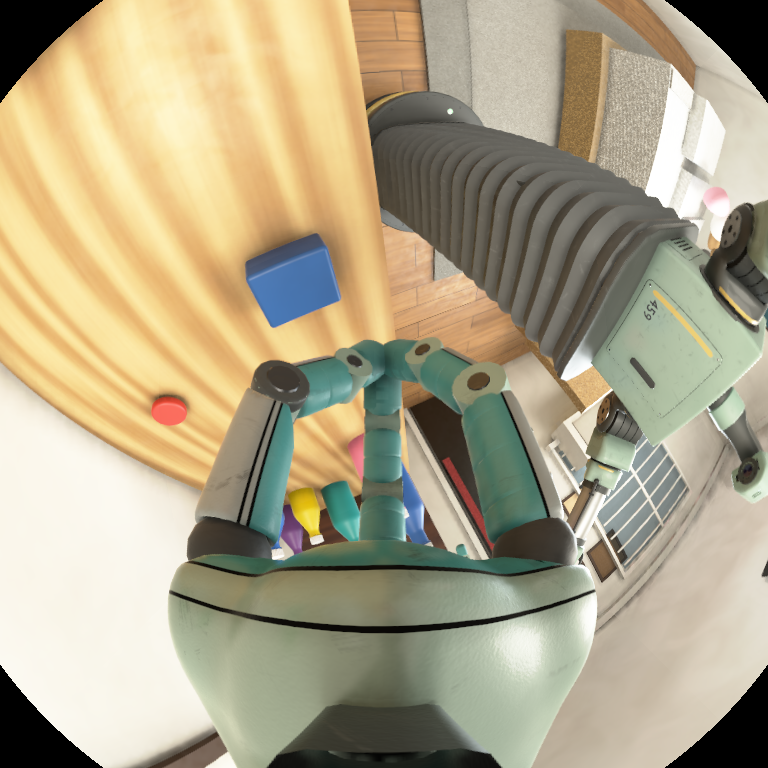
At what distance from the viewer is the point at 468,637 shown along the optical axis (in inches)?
0.81

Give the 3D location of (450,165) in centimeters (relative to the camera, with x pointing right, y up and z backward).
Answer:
(12.7, 41.7, -42.7)

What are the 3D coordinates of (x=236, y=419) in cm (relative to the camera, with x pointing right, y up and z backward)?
(-3.8, -0.9, -6.7)

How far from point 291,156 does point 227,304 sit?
0.146m

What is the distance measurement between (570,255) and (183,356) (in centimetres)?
47.8

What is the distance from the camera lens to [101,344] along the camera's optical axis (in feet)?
0.610

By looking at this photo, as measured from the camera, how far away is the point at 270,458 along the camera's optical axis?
6.1 centimetres

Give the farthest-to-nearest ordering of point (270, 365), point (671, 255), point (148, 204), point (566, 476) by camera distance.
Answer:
point (566, 476) → point (671, 255) → point (148, 204) → point (270, 365)

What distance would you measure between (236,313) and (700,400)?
600 mm

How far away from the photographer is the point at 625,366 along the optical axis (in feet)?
1.181

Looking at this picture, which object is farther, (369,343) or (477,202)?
(477,202)

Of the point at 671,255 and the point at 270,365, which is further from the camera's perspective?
the point at 671,255

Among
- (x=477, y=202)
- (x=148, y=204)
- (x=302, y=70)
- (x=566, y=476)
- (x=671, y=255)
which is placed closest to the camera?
(x=302, y=70)

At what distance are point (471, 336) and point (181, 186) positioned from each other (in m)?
2.176

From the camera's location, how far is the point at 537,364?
2745 mm

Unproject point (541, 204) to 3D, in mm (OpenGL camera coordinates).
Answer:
(216, 246, -298)

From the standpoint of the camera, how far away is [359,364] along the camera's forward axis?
0.108 m

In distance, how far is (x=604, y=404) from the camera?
1.555ft

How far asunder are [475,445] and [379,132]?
92.7cm

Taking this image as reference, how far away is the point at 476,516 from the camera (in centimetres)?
196.5

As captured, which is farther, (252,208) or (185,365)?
(185,365)

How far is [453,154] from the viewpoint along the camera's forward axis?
1.359 ft

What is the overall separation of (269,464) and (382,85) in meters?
1.235
